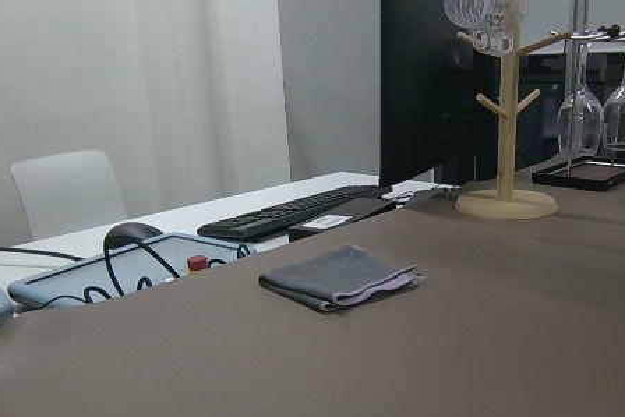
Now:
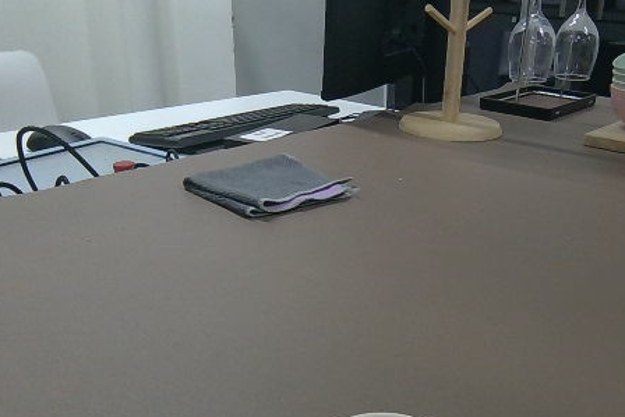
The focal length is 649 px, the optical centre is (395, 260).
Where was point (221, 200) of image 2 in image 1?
[296, 296]
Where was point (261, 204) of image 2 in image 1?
[334, 298]
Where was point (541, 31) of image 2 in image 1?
[589, 106]
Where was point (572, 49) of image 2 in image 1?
[620, 120]
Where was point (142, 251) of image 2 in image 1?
[228, 352]
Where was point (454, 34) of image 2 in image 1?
[504, 118]
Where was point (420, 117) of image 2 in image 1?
[475, 197]
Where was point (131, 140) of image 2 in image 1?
[200, 232]
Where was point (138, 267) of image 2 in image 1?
[226, 369]
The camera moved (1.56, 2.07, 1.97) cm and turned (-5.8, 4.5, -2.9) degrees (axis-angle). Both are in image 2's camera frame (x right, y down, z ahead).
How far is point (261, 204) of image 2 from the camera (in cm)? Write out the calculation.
Same point in image 1: (334, 298)
Lens distortion: small
With the camera's turn undone = (334, 298) rotated by (5.8, -4.5, 2.9) degrees = (282, 228)
Disparity in y = 228 - 204 = 24 px
Pixels from centre = 228 - 260 = -32 px
Depth = (focal length · move down - pixels from centre · move ahead) / disparity = (649 · 2.07 - (-32) · 1.97) / 24 = (1343.43 - (-63.04)) / 24 = 1406.47 / 24 = 58.6 cm
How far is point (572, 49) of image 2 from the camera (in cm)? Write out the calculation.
Same point in image 1: (620, 120)
Lens distortion: small
With the camera's turn undone = (620, 120) rotated by (5.8, -4.5, 2.9) degrees = (578, 64)
Disparity in y = 64 - 49 = 15 px
Pixels from centre = 64 - 260 = -196 px
Depth = (focal length · move down - pixels from centre · move ahead) / disparity = (649 · 2.07 - (-196) · 1.97) / 15 = (1343.43 - (-386.12)) / 15 = 1729.55 / 15 = 115.3 cm
